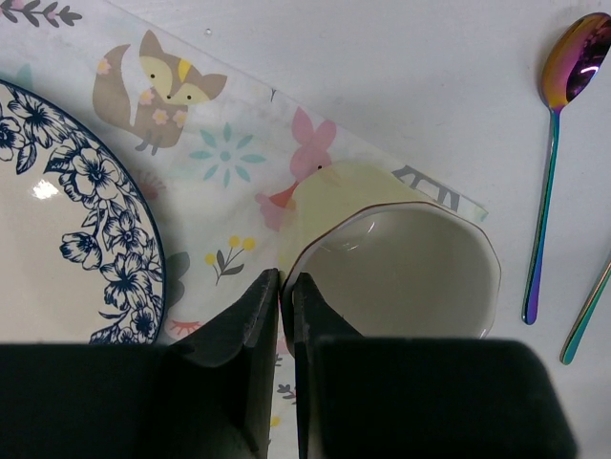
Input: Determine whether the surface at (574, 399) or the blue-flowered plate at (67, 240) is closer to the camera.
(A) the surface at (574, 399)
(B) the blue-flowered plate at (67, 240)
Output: A
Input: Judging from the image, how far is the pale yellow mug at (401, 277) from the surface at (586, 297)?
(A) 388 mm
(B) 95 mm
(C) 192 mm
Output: C
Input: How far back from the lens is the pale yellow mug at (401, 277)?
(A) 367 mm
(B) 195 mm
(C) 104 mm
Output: B
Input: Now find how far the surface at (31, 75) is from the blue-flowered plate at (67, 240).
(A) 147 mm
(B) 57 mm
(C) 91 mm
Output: C
